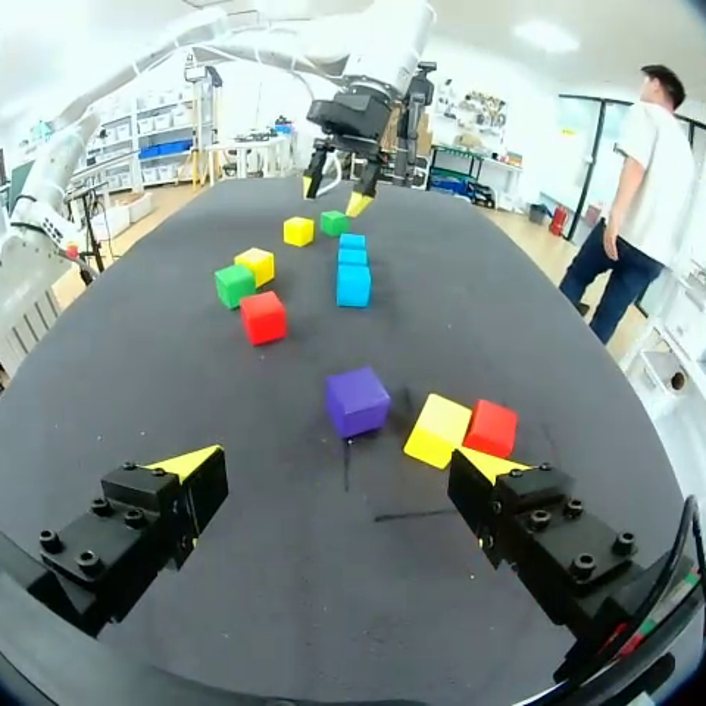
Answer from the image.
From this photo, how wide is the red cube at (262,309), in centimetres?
3.4 centimetres
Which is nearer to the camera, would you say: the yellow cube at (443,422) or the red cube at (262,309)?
the yellow cube
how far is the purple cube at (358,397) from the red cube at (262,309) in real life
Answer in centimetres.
10.9 centimetres
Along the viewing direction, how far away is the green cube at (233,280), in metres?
0.269 metres
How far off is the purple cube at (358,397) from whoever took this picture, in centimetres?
18.0 centimetres
